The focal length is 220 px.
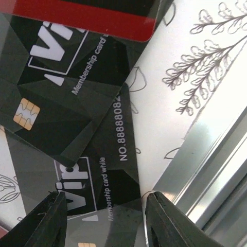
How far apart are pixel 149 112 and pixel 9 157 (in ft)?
0.20

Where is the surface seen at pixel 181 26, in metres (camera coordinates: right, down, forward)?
(0.018, -0.031, 0.071)

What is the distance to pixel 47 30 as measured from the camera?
0.248ft

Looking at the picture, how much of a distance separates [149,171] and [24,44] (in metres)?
0.07

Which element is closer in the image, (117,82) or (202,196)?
(117,82)

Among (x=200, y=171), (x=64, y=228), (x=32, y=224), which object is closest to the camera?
(x=32, y=224)

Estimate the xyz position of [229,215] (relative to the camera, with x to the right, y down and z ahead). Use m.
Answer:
(0.045, 0.039, 0.098)

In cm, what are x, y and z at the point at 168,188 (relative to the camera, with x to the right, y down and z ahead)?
(2.1, 3.0, 10.6)

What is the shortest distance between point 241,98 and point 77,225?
8.8 cm

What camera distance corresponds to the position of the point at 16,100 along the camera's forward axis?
8.4 centimetres

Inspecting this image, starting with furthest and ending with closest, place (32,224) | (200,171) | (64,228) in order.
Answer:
(200,171) → (64,228) → (32,224)

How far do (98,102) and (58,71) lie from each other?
1.8cm

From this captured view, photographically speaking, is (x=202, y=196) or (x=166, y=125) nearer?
(x=166, y=125)

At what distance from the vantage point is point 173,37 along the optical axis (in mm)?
73

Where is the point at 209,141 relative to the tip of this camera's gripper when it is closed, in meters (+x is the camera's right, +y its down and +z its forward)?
(0.045, -0.026, 0.007)

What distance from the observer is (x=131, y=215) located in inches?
3.62

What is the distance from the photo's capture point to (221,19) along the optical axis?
70mm

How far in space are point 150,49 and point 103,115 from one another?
0.03 metres

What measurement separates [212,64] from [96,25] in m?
0.04

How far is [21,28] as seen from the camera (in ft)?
0.25

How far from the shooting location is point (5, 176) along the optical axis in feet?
0.31

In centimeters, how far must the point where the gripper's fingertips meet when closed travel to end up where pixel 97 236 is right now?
1.6

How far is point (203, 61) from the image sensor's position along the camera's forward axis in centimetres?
7.4

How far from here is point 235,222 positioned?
9.4 cm

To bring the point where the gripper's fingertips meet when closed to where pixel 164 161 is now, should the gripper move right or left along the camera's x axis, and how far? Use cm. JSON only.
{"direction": "right", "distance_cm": 2.2}
